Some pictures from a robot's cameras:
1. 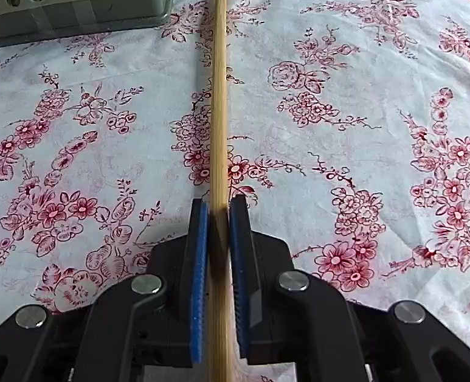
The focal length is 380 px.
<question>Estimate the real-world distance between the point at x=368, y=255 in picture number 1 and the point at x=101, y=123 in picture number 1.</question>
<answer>12.5 cm</answer>
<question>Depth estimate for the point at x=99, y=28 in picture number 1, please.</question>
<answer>19.3 cm</answer>
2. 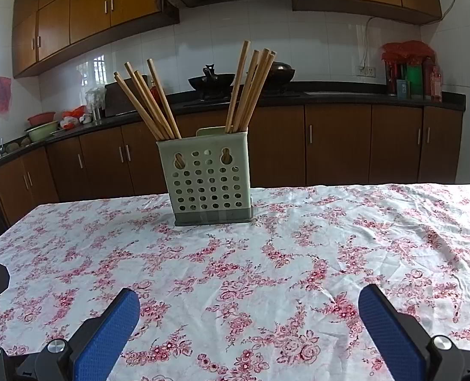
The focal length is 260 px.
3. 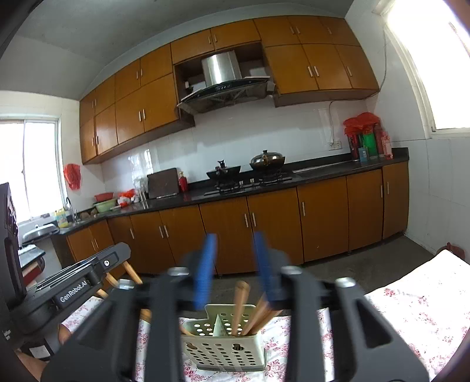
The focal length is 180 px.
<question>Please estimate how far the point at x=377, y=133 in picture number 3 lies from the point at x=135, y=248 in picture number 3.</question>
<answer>269.4 cm</answer>
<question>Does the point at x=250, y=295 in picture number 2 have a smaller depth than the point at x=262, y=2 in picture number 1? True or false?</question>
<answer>False</answer>
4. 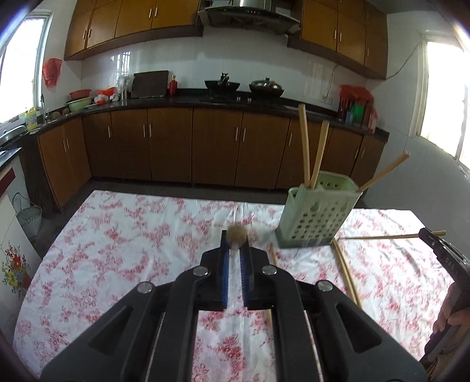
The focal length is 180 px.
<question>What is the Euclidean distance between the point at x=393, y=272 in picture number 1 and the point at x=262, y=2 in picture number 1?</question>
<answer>16.5 cm</answer>
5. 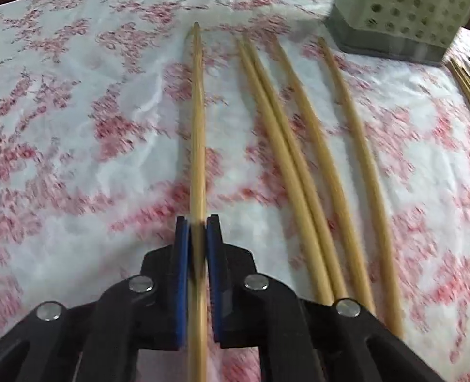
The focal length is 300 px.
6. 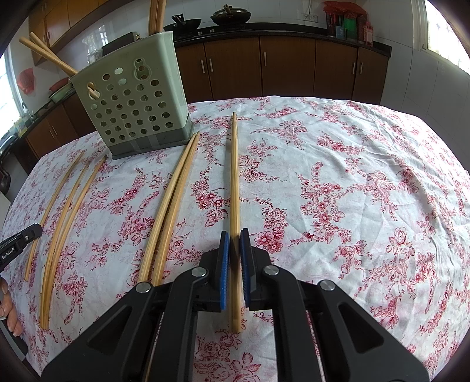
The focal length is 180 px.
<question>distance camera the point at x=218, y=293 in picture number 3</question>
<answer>131.0 cm</answer>
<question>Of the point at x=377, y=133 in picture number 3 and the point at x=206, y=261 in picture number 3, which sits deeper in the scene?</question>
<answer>The point at x=377, y=133 in picture number 3</answer>
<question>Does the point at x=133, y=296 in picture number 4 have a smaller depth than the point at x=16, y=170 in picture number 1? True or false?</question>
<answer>True</answer>
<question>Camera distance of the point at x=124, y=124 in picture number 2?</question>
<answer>155.5 cm</answer>
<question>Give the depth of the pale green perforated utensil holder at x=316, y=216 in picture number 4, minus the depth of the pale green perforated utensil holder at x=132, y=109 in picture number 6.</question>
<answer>11.8 cm</answer>
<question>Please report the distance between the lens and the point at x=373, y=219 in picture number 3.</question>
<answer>119.7 cm</answer>
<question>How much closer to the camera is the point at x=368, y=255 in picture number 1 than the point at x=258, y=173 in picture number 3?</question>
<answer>151.6 cm</answer>
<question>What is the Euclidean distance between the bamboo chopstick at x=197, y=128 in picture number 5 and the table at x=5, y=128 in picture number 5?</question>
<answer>12.9 cm</answer>
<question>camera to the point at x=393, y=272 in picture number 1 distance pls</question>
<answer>12.1 cm</answer>
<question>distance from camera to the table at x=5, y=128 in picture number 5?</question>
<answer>14.8 cm</answer>
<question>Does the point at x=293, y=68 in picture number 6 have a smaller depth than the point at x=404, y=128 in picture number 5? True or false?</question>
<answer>False</answer>
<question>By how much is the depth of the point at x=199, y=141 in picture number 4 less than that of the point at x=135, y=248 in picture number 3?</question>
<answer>20.9 cm</answer>
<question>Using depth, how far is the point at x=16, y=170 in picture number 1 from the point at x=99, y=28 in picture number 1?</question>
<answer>9.9 cm</answer>
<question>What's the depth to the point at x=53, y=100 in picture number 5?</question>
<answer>16.2 cm</answer>
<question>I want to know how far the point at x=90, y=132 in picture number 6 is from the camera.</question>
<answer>133.1 cm</answer>
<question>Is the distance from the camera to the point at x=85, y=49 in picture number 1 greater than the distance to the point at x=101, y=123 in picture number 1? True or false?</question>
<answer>True</answer>
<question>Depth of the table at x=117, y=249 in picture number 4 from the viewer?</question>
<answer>27.3 cm</answer>
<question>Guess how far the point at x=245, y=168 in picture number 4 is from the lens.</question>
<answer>153.0 cm</answer>
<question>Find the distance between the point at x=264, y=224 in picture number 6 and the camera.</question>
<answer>13.8 cm</answer>
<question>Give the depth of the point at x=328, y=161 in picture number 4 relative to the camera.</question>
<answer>149.1 cm</answer>
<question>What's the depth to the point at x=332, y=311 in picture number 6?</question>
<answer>5.0 cm</answer>
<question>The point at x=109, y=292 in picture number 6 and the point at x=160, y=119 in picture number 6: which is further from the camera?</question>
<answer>The point at x=160, y=119 in picture number 6</answer>
